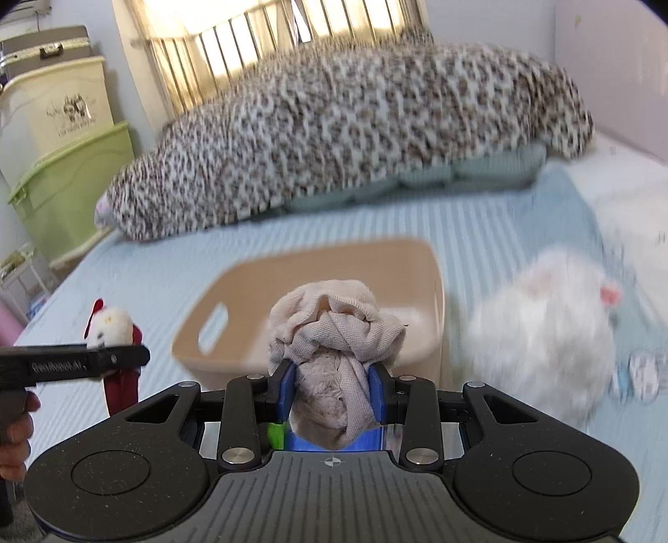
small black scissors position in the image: small black scissors not visible
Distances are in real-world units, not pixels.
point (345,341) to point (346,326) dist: 0.006 m
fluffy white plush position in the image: (543,334)
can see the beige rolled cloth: true
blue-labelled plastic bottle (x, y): no blue-labelled plastic bottle in view
